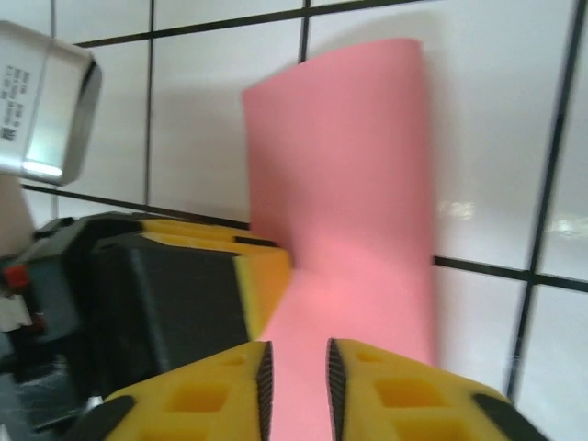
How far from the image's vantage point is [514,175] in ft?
0.419

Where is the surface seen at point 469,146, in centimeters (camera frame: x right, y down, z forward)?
(6.5, -2.9, 13.4)

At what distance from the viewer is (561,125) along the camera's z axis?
0.120 m

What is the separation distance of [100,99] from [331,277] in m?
0.188

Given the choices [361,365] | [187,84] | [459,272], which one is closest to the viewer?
[361,365]

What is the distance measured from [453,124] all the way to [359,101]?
3.9 cm

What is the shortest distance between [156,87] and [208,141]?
0.164 ft

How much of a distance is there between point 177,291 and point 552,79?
145mm

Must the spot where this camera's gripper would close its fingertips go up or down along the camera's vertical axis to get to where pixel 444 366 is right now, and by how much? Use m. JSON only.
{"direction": "down", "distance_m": 0.023}

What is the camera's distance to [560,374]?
0.126m

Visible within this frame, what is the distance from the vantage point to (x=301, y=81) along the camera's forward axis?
16.4 cm

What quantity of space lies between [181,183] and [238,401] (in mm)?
160

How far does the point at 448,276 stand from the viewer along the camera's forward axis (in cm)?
14.1

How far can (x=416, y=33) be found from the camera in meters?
0.139

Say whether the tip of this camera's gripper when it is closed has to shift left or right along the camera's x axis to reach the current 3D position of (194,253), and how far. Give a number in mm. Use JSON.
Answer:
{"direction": "left", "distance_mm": 36}

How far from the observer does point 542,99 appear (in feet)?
0.400

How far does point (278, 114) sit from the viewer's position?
0.171 meters

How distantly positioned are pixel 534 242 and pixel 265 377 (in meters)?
0.107

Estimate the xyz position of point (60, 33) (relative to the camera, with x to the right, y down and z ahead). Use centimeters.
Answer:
(-16.0, -13.1, 24.7)

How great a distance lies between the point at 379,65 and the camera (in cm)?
14.6

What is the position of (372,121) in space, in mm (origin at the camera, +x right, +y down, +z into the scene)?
(33, -42, 150)

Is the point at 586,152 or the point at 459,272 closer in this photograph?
the point at 586,152

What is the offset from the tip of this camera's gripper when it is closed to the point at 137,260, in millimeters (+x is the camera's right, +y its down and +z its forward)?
(-53, -23, 26)

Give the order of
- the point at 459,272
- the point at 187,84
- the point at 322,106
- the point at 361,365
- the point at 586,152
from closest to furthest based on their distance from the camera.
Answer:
the point at 361,365 → the point at 586,152 → the point at 459,272 → the point at 322,106 → the point at 187,84

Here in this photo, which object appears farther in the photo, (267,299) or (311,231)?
(311,231)

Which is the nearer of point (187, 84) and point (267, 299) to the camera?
point (267, 299)

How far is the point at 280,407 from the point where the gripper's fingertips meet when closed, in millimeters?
110
